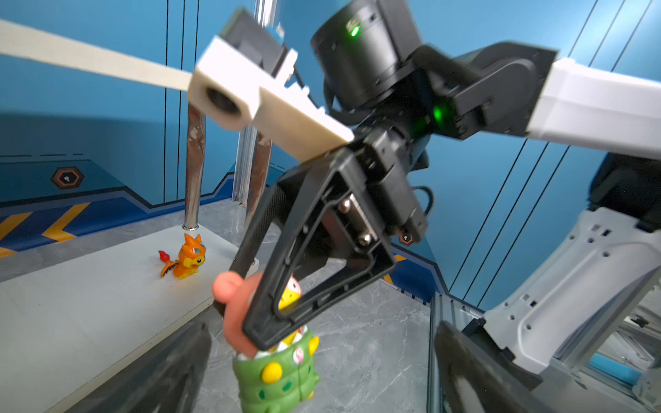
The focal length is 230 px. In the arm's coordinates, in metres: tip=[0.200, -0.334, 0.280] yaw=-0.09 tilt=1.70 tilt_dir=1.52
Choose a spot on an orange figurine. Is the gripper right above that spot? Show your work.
Orange figurine: pixel (193, 250)
Going straight down, the gripper lands at: (302, 388)
Offset right in the image ≈ -0.158 m
Offset up in the image ≈ 0.243 m
Image right, in the arm's axes = (cos(yaw), sin(yaw)) = (cos(-0.09), sin(-0.09)) = (0.996, -0.090)
Image up, in the arm's axes = (-sin(yaw), cos(yaw)) = (0.090, 0.996)
Move = offset right × image right + offset up × image up = -0.158 × (0.996, -0.090) + 0.243 × (0.090, 0.996) = (-0.135, 0.256) m
Goal = tip + move = (0.200, -0.334) + (-0.135, 0.256) = (0.065, -0.078) m
Distance to move = √((-0.135)² + 0.256²) = 0.289 m
Lined up (within 0.02 m)? 0.289 ≥ 0.02, so no
